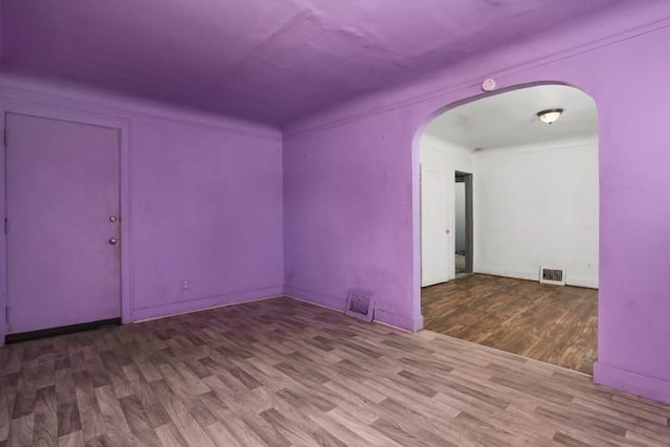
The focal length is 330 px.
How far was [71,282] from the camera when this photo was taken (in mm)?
3611

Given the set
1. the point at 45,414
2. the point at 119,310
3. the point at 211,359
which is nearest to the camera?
the point at 45,414

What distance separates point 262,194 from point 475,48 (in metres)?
3.48

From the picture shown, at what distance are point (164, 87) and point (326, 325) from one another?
3.18 meters

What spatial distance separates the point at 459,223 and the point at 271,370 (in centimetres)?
941

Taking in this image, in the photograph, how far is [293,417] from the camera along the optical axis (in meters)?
2.04

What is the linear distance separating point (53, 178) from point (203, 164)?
1.60m

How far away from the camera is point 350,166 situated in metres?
4.25

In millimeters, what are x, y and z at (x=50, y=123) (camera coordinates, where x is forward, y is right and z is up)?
(3496, -3037, 1074)

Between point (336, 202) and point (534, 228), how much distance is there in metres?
4.48

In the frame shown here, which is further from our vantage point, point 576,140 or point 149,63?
point 576,140

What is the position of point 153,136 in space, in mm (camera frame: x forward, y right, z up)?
(4117, -2285, 1093)

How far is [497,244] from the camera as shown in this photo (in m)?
7.00

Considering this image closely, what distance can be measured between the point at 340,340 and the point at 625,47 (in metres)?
3.29

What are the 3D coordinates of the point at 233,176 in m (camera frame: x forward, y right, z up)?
(4.82, -1.49, 0.69)

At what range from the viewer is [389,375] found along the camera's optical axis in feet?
8.48

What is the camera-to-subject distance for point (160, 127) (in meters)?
4.16

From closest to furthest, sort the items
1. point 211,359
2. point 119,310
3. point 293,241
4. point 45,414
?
1. point 45,414
2. point 211,359
3. point 119,310
4. point 293,241

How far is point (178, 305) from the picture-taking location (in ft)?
14.1

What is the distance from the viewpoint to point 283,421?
2004 mm

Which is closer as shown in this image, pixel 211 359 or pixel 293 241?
pixel 211 359

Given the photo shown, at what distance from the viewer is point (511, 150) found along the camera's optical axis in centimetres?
670
